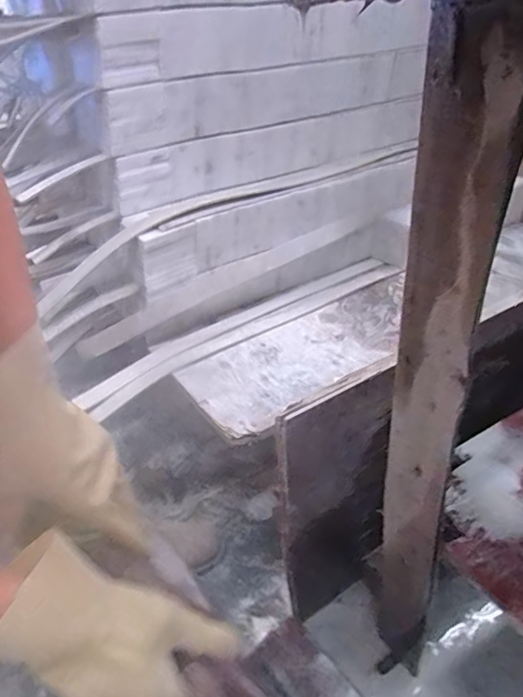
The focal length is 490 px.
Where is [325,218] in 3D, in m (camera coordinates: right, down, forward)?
(0.137, -0.280, 1.029)

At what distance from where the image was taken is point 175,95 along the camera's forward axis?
83.0cm

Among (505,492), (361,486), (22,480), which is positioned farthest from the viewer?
(361,486)

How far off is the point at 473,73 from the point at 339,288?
0.799 meters

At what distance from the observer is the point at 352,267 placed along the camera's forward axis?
1.138 metres

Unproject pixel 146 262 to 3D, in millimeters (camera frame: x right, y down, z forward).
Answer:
(-199, -149, 839)

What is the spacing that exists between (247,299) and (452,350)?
2.216 feet

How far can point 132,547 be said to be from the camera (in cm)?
36.9

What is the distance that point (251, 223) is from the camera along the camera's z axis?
0.940 m

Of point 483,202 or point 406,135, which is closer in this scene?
point 483,202

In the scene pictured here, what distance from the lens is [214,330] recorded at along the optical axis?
36.58 inches

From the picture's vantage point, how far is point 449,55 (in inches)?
10.53

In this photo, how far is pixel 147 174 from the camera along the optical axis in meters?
0.837

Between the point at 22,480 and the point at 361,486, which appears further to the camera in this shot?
the point at 361,486

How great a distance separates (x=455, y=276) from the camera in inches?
13.00

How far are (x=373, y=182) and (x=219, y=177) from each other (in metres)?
0.387

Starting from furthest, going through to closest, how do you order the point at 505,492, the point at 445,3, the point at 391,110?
1. the point at 391,110
2. the point at 505,492
3. the point at 445,3

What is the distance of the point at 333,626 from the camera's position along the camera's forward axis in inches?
28.49

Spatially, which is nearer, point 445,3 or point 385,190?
point 445,3

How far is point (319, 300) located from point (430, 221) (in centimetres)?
68.0

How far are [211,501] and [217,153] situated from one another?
0.660 metres

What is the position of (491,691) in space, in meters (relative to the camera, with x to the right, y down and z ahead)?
(0.291, 0.431, 0.647)

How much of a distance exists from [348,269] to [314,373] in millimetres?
415
